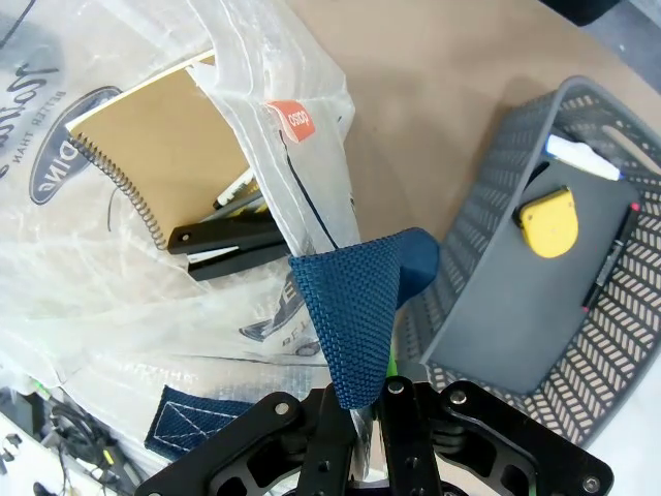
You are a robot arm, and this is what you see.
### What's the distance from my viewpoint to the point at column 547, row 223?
0.327m.

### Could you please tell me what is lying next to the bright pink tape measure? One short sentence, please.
The tape measure is actually yellow, and a white object and a slim dark pen-like item lie near it.

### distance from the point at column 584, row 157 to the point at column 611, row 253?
0.118m.

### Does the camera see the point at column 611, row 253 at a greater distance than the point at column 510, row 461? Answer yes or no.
Yes.

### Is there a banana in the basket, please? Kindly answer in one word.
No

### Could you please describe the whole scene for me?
A black gripper is holding a blue woven strap of a translucent plastic bag, which has a brown spiral notebook, a black stapler and some pens or similar items inside. To the right, a grey perforated basket holds a yellow tape measure, a white object and a slim dark pen-like item. Some dark cables and other clutter can be seen at the lower left.

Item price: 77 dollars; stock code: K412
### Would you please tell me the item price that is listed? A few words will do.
77 dollars

